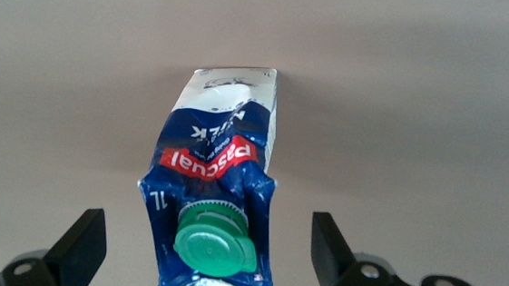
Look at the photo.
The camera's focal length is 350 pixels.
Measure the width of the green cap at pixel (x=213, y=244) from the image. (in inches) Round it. around 1 inch
